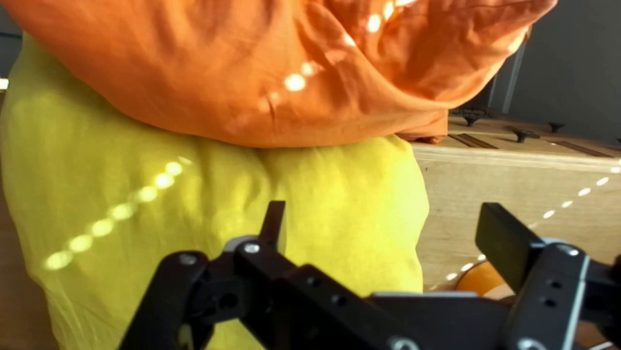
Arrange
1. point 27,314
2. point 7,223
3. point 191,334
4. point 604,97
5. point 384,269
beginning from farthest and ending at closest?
point 604,97
point 27,314
point 7,223
point 384,269
point 191,334

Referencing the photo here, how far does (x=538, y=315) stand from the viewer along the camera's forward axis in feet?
0.26

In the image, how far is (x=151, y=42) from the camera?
0.784 feet

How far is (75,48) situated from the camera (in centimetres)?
24.5

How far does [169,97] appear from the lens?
0.26m

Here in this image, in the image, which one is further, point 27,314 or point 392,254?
point 27,314

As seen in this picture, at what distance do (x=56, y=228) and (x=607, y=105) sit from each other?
1038 mm

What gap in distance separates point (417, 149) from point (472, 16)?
213mm

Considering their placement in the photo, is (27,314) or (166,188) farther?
(27,314)

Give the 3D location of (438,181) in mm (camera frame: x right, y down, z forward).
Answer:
(160, 6, 453)

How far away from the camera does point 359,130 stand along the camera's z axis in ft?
0.99

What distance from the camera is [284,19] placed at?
0.826 feet

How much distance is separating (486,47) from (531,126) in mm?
630

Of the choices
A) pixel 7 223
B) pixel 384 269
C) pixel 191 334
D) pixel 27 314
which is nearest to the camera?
pixel 191 334

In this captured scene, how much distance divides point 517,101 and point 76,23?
1157 millimetres

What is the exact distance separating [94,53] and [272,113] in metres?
0.13

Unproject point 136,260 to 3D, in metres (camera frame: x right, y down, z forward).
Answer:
(-0.159, 0.076, 0.320)

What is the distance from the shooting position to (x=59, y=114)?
312 mm

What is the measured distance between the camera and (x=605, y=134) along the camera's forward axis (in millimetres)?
800

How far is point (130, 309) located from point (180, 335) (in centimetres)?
30.3

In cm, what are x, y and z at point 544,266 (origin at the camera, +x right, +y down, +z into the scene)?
(6.6, 2.6, 10.1)

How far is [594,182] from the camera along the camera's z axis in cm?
47.3
